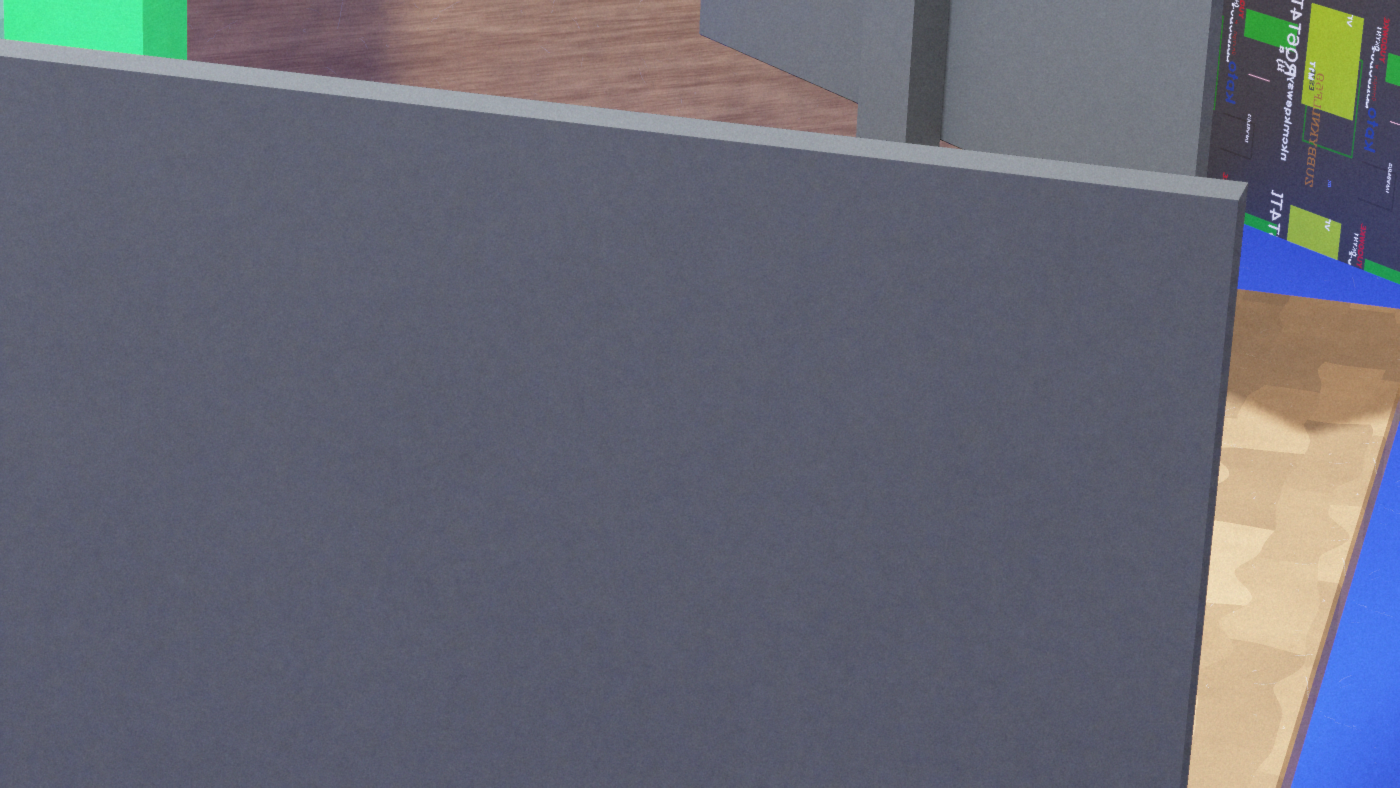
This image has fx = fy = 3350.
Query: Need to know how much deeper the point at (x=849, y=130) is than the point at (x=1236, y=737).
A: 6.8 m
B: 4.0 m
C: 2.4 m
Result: B
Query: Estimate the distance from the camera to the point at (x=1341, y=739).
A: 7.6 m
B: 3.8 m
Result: B
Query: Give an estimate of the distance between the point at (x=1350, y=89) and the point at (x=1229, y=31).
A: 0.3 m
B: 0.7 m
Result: A
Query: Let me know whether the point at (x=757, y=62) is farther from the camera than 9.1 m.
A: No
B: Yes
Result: A
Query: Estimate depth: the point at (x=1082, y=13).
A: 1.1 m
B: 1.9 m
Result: B
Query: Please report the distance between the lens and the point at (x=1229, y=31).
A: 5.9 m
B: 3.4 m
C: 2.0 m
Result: A
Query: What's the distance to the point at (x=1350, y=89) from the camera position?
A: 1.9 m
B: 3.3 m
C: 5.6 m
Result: C
